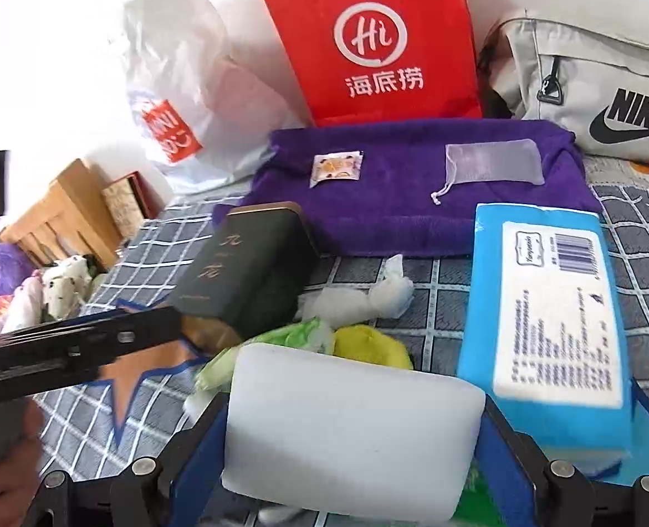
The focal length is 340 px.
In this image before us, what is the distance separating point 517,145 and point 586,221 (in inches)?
7.75

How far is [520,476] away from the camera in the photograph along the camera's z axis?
0.06 metres

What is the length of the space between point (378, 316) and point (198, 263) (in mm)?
145

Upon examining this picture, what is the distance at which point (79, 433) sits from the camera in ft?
0.82

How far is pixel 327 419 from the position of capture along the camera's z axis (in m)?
0.09

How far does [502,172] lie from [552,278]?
0.640 ft

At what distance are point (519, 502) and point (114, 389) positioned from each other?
1.136 ft

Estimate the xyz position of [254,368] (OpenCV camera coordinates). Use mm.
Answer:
(-22, 32, 99)

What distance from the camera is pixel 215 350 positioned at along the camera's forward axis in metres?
0.26

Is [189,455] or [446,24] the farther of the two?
[446,24]

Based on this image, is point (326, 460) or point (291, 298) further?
point (291, 298)

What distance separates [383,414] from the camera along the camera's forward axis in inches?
3.61

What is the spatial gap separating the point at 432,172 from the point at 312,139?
181mm

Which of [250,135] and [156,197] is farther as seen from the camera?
[156,197]

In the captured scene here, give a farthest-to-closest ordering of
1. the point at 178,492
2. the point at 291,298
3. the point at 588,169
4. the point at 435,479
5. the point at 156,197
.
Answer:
the point at 156,197 > the point at 588,169 > the point at 291,298 > the point at 435,479 > the point at 178,492

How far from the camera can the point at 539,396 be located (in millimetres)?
115

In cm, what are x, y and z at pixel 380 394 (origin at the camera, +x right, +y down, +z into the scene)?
(1.6, 3.8, 9.3)

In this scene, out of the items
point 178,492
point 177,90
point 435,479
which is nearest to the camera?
point 178,492

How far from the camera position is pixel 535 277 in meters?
0.16

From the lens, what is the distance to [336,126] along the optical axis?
441 millimetres

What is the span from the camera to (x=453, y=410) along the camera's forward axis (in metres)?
0.09

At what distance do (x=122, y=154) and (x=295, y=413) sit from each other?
89.4 centimetres

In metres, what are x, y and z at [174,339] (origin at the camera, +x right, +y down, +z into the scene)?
(-0.080, 0.038, 0.165)
